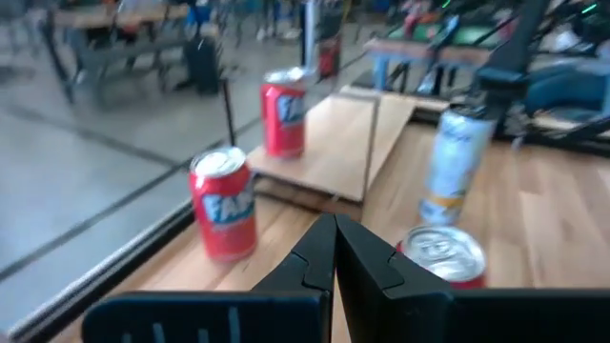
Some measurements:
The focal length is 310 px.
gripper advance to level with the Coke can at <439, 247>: 9.0 cm.
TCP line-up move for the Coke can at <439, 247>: Right: 8.3 cm / down: 6.7 cm.
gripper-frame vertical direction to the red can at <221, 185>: Down.
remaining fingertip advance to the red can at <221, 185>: 18.1 cm.
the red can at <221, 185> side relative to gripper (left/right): Left.
